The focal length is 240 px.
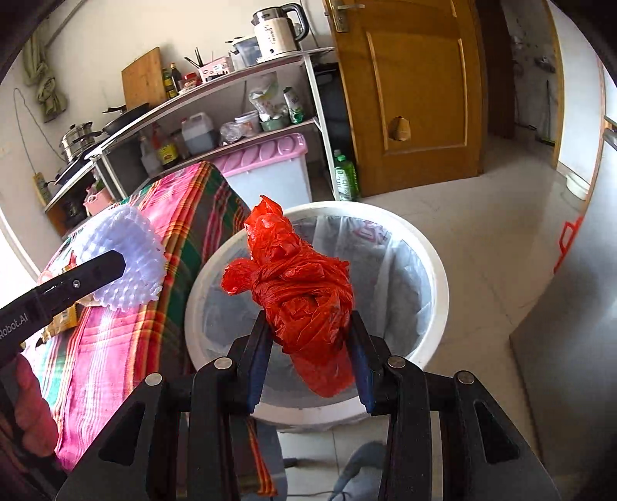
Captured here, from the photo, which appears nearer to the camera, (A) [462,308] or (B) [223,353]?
(B) [223,353]

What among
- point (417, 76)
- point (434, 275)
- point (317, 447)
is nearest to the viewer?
point (434, 275)

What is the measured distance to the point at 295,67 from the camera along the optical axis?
0.93 meters

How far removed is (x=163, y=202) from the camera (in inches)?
12.93

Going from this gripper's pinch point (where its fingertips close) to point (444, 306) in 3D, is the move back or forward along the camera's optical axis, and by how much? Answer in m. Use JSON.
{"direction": "forward", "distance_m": 0.024}

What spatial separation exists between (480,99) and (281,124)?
106.9 centimetres

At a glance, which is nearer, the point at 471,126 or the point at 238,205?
the point at 238,205

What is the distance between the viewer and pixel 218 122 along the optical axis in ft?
3.58

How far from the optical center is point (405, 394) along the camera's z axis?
59 mm

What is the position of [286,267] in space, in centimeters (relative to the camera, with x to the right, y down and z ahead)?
(-1.0, 0.4, 11.3)

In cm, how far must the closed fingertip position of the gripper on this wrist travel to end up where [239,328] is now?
16.7

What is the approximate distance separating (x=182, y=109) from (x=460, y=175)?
62.57 inches

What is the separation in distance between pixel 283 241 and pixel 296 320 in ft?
0.15

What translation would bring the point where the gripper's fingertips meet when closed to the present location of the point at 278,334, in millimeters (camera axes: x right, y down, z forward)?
(-13, -5, -34)

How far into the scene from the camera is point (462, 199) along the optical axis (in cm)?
97.4

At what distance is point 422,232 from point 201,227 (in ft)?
2.76

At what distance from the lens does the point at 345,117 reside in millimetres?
900

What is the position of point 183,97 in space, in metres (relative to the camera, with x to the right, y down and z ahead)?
(-0.470, -0.616, 0.654)

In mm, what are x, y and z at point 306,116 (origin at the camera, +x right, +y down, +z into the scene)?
(-3, -735, 1061)

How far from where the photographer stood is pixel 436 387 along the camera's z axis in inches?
2.57

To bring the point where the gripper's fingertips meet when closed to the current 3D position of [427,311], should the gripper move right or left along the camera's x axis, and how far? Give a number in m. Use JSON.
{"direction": "right", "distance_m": 0.096}

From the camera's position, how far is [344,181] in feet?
3.34

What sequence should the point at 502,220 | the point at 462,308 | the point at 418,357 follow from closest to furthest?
the point at 418,357 → the point at 462,308 → the point at 502,220

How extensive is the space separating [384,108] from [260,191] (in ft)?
2.17

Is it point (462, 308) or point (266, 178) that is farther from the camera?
point (266, 178)

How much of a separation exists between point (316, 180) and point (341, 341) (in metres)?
1.30

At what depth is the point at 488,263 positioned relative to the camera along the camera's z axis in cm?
68.7
